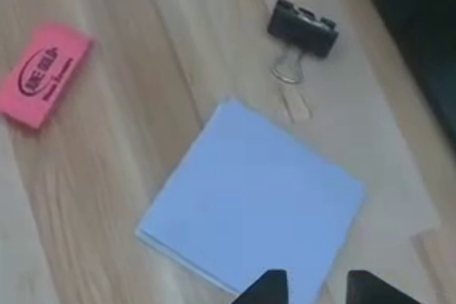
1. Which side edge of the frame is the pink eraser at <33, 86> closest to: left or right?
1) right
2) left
2
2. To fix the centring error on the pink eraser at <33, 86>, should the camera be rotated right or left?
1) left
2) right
1
